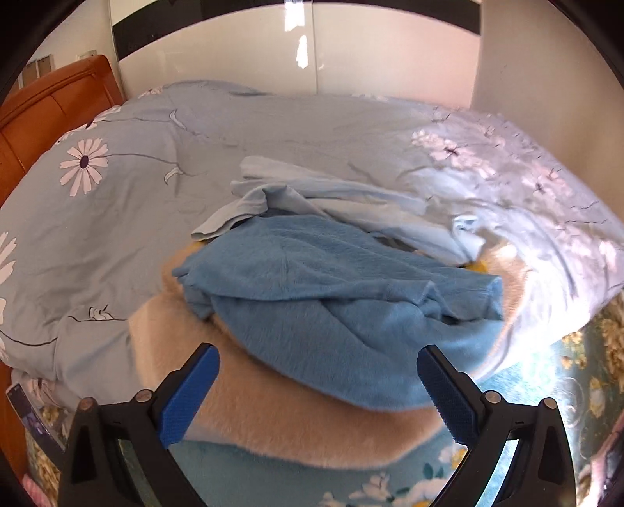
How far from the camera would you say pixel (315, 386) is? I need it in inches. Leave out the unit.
5.8
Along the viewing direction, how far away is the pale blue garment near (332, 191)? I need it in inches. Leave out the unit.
11.3
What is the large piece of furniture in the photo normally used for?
Sleeping or resting
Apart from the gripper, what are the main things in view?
A bed, a flowered quilt and a pile of soft fabric items
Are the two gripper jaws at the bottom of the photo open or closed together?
Open
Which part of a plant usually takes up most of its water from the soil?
The roots
